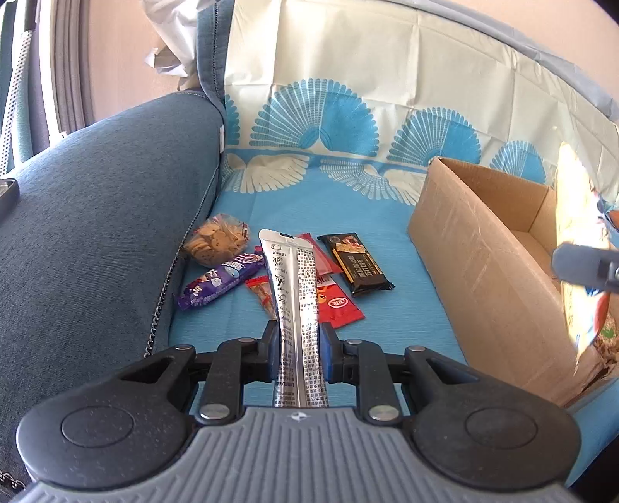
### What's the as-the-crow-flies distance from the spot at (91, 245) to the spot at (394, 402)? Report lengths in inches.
about 6.9 inches

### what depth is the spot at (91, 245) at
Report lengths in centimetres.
about 14.0 centimetres

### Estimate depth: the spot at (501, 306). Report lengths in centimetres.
about 20.9 centimetres

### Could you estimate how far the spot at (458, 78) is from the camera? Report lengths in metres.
about 0.503 metres

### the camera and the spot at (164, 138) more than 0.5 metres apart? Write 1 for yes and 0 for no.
0

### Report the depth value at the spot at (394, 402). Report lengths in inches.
about 2.5 inches

